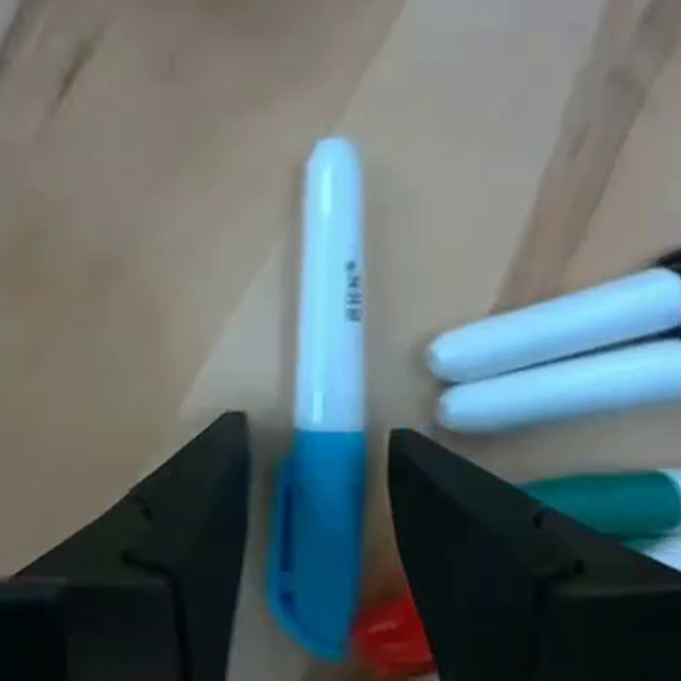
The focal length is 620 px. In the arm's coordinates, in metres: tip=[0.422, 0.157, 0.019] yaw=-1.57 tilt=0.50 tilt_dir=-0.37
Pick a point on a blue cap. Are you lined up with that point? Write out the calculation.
Blue cap: at (320, 473)
Going straight down, the gripper lands at: (317, 452)
Error right in the picture ~ -0.001 m
Error up in the picture ~ -0.003 m
Picture right, in the arm's axes = (cos(yaw), sin(yaw)) = (cos(-1.57), sin(-1.57)) = (0.001, -1.000)
Picture up, in the arm's axes = (-sin(yaw), cos(yaw)) = (1.000, 0.001)
Move = error right * picture right + error up * picture up = -0.001 * (0.001, -1.000) + (-0.003) * (1.000, 0.001) = (-0.003, 0.001) m
Goal = tip + move = (0.422, 0.157) + (-0.003, 0.001) = (0.419, 0.158) m
Distance to move = sqrt((-0.003)**2 + 0.001**2) = 0.003 m
Lined up (within 0.02 m)? 0.003 < 0.02, so yes
